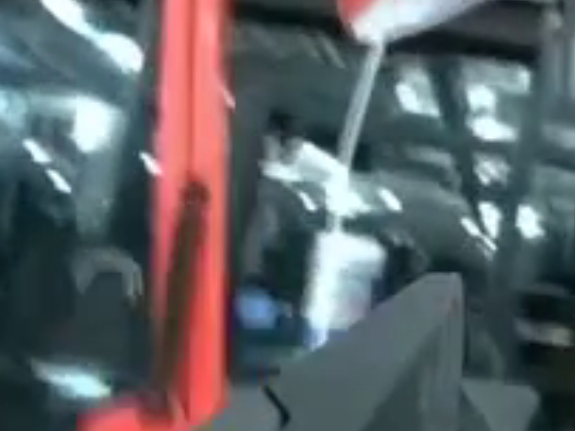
The distance from the camera to the surface at (213,265) is 37 centimeters.
The distance from the camera to the surface at (92,103) is 318 centimeters.
The distance from the camera to the surface at (423,418) is 9 centimeters.
The distance from the camera to the surface at (35,262) is 317 centimeters.
The distance from the camera to the surface at (437,321) is 9 centimeters.
The distance from the camera to the surface at (284,392) is 8 centimeters.
The distance from the surface at (437,321) to the surface at (114,123) is 312 centimeters.
Taking depth into account, the surface at (423,418) and the surface at (35,262) are 318 centimeters apart.
